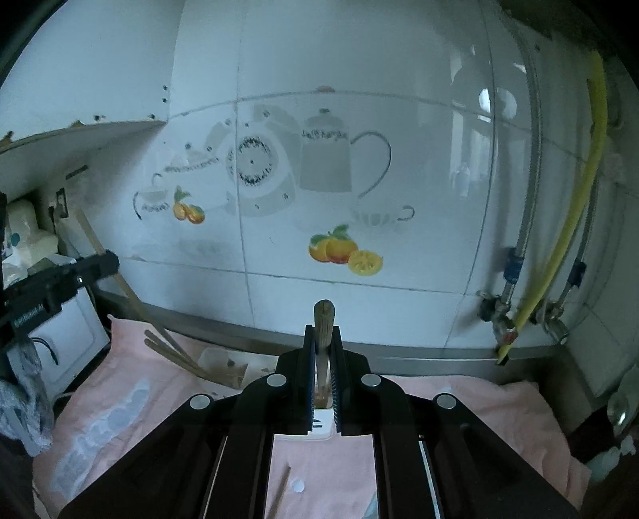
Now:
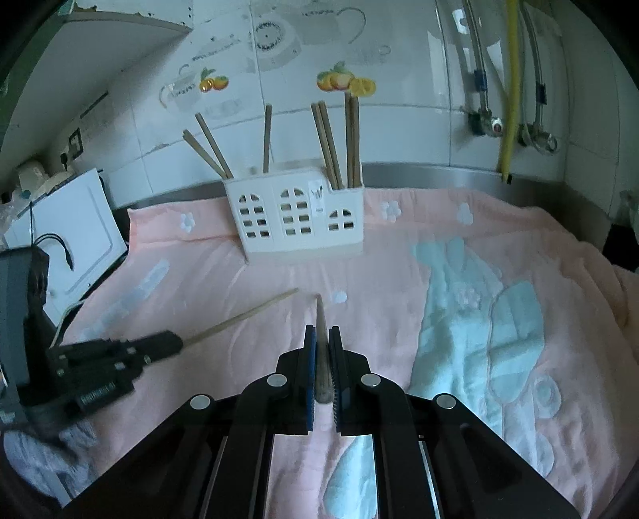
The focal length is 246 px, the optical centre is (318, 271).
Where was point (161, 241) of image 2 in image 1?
[142, 350]
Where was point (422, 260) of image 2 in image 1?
hidden
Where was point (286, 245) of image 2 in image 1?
hidden
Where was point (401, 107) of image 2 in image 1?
[406, 291]
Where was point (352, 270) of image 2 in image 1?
[314, 459]
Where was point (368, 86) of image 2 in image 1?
[372, 261]
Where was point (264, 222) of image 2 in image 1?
hidden
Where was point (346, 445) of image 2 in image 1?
out of view
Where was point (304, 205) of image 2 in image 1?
hidden
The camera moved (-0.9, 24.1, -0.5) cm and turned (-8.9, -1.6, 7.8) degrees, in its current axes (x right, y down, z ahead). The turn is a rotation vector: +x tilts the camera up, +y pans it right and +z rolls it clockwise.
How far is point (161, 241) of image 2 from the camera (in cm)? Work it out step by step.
Same point in image 1: (142, 350)
Lens distortion: too large to triangulate
Depth: about 49.7 cm
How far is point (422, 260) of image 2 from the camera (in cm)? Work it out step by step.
Same point in image 1: hidden, so can't triangulate
Depth: about 35.0 cm
